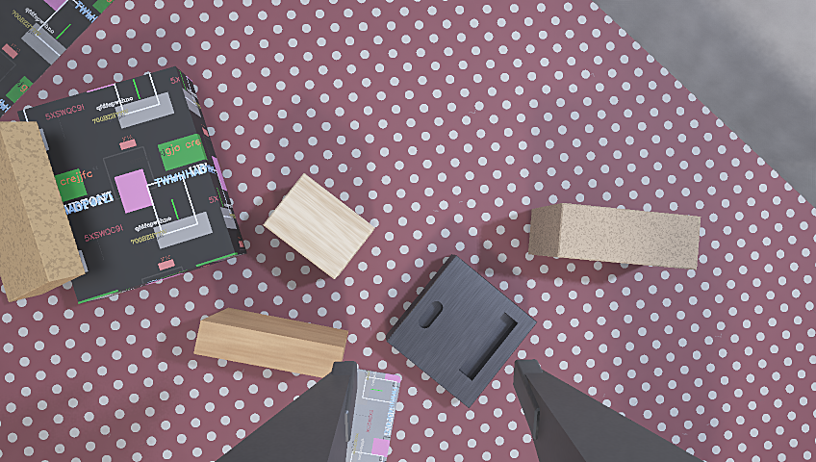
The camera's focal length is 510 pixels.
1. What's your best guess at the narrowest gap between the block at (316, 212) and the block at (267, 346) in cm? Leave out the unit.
3.9
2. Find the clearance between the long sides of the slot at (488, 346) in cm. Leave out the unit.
1.3
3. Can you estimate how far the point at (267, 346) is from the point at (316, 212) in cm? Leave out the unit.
8.9
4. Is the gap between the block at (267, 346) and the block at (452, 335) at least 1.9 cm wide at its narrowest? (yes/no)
Yes
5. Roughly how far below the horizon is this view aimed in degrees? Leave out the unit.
86
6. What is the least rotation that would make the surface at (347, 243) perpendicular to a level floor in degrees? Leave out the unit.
90
